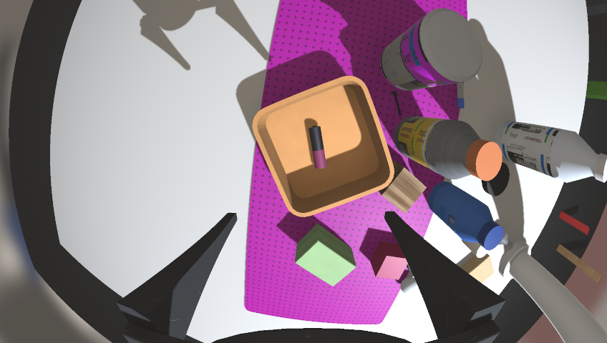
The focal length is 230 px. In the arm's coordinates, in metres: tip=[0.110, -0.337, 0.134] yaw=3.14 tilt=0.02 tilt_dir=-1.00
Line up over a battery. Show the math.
Battery: pixel (317, 147)
Where the gripper would land: (311, 161)
Error right in the picture ≈ 0.007 m
Error up in the picture ≈ 0.020 m
Picture right, in the arm's axes = (cos(yaw), sin(yaw)) = (cos(3.14), sin(3.14)) = (-1.000, 0.002)
Picture up, in the arm's axes = (-sin(yaw), cos(yaw)) = (-0.002, -1.000)
Move = error right × picture right + error up × picture up = 0.007 × (-1.000, 0.002) + 0.020 × (-0.002, -1.000) = (-0.007, -0.020) m
New position = tip + move = (0.110, -0.337) + (-0.007, -0.020) = (0.103, -0.357) m
Distance to move = √((-0.007)² + (-0.020)²) = 0.021 m
Lined up before moving (within 0.02 m)? 0.021 ≥ 0.02, so no
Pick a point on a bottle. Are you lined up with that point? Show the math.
Bottle: pixel (448, 147)
Where the gripper would land: (311, 161)
Error right in the picture ≈ 0.114 m
Error up in the picture ≈ 0.036 m
Picture right, in the arm's axes = (cos(yaw), sin(yaw)) = (cos(3.14), sin(3.14)) = (-1.000, 0.002)
Picture up, in the arm's axes = (-sin(yaw), cos(yaw)) = (-0.002, -1.000)
Move = error right × picture right + error up × picture up = 0.114 × (-1.000, 0.002) + 0.036 × (-0.002, -1.000) = (-0.114, -0.036) m
New position = tip + move = (0.110, -0.337) + (-0.114, -0.036) = (-0.004, -0.373) m
Distance to move = √((-0.114)² + (-0.036)²) = 0.120 m
Lined up (within 0.02 m)? 0.120 ≥ 0.02, so no
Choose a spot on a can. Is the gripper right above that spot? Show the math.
Can: pixel (433, 53)
Where the gripper would land: (311, 161)
Error right in the picture ≈ 0.097 m
Error up in the picture ≈ 0.111 m
Picture right, in the arm's axes = (cos(yaw), sin(yaw)) = (cos(3.14), sin(3.14)) = (-1.000, 0.002)
Picture up, in the arm's axes = (-sin(yaw), cos(yaw)) = (-0.002, -1.000)
Move = error right × picture right + error up × picture up = 0.097 × (-1.000, 0.002) + 0.111 × (-0.002, -1.000) = (-0.097, -0.111) m
New position = tip + move = (0.110, -0.337) + (-0.097, -0.111) = (0.013, -0.448) m
Distance to move = √((-0.097)² + (-0.111)²) = 0.147 m
Lined up (within 0.02 m)? 0.147 ≥ 0.02, so no
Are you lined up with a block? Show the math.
Block: pixel (403, 189)
Where the gripper would land: (311, 161)
Error right in the picture ≈ 0.108 m
Error up in the picture ≈ -0.025 m
Picture right, in the arm's axes = (cos(yaw), sin(yaw)) = (cos(3.14), sin(3.14)) = (-1.000, 0.002)
Picture up, in the arm's axes = (-sin(yaw), cos(yaw)) = (-0.002, -1.000)
Move = error right × picture right + error up × picture up = 0.108 × (-1.000, 0.002) + (-0.025) × (-0.002, -1.000) = (-0.108, 0.025) m
New position = tip + move = (0.110, -0.337) + (-0.108, 0.025) = (0.002, -0.312) m
Distance to move = √((-0.108)² + 0.025²) = 0.111 m
Lined up (within 0.02 m)? 0.111 ≥ 0.02, so no
